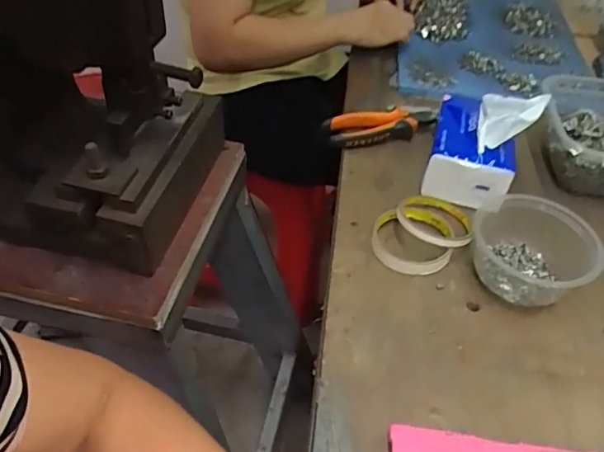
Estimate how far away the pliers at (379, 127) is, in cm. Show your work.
Edges: (324, 130), (437, 114)
Physical size across the view ≈ 15.0 cm
Size in pixels = √((437 − 324)² + (130 − 114)²) = 114 px
Focal length ≈ 520 px
Distance = focal length × physical size / size in pixels = 520 × 15.0 / 114 = 68.4 cm
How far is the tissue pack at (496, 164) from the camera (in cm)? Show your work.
Edges: (495, 95), (468, 207)
Physical size across the view ≈ 13.3 cm
Size in pixels = √((495 − 468)² + (207 − 95)²) = 115 px
Distance = focal length × physical size / size in pixels = 520 × 13.3 / 115 = 60.1 cm
